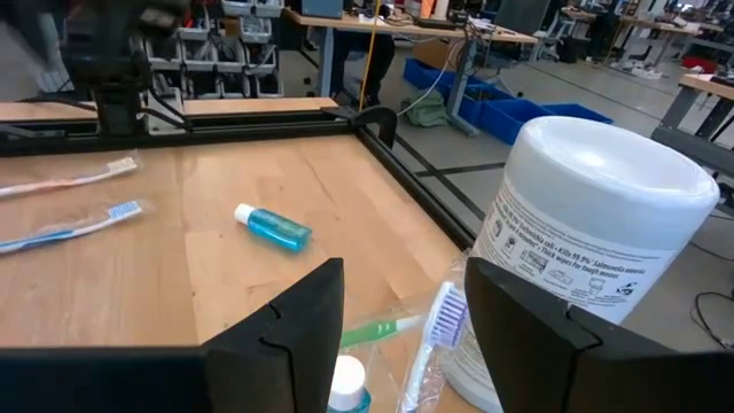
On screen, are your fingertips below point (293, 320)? no
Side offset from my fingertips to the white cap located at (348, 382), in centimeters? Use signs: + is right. -2.2
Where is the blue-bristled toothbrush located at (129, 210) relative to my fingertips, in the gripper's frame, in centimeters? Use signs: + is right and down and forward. (-28.1, +9.2, +29.2)
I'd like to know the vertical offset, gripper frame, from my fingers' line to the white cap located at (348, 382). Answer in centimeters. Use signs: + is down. +10.1
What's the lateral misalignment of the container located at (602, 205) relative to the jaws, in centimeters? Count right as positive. +10.4
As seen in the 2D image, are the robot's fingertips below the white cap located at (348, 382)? no
